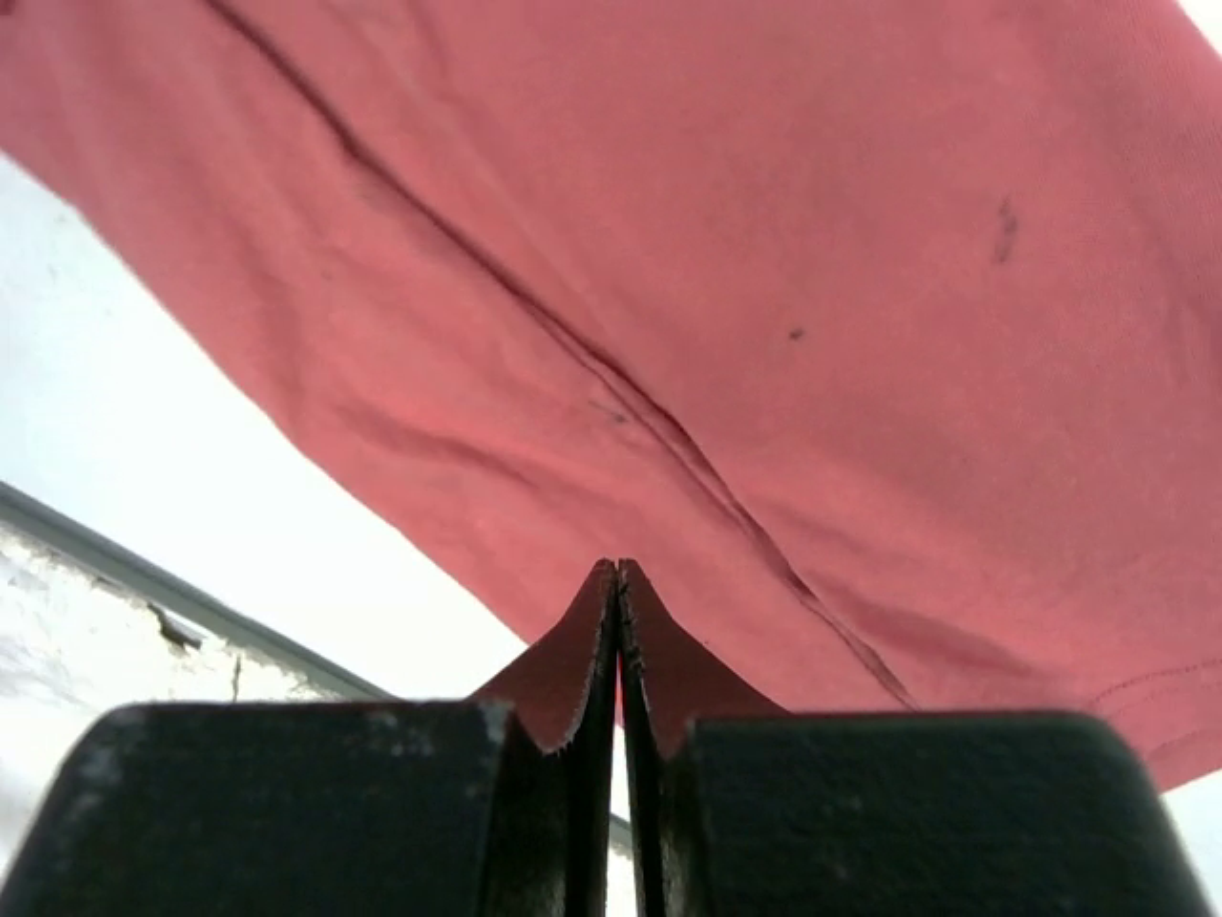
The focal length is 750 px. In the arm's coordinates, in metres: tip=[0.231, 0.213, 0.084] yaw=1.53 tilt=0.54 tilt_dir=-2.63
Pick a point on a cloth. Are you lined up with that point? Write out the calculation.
Cloth: pixel (808, 306)
Going straight down, the gripper lands at: (696, 435)
Error right in the picture ≈ 0.027 m
Error up in the picture ≈ 0.037 m
Picture right, in the arm's axes = (cos(yaw), sin(yaw)) = (cos(1.53), sin(1.53)) = (0.041, 0.999)
Picture up, in the arm's axes = (-sin(yaw), cos(yaw)) = (-0.999, 0.041)
Move = error right · picture right + error up · picture up = 0.027 · (0.041, 0.999) + 0.037 · (-0.999, 0.041) = (-0.036, 0.028) m
New position = tip + move = (0.231, 0.213) + (-0.036, 0.028) = (0.195, 0.241) m
Distance to move = √((-0.036)² + 0.028²) = 0.046 m
Lined up (within 0.02 m)? 0.046 ≥ 0.02, so no
